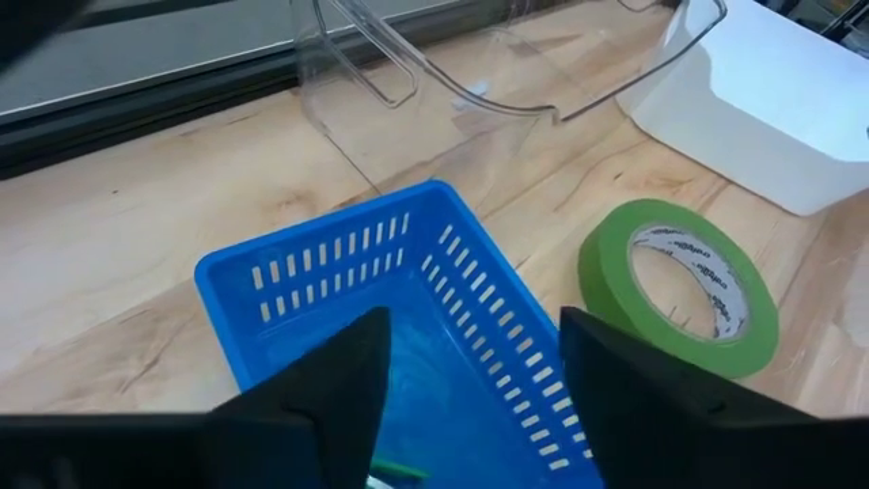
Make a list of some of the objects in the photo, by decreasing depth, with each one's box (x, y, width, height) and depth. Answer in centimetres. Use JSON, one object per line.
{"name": "white plastic container", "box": [616, 0, 253, 215], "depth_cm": 42.1}
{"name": "green tape roll", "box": [578, 200, 200, 178], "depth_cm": 25.9}
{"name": "blue plastic basket", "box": [196, 181, 406, 308], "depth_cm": 20.9}

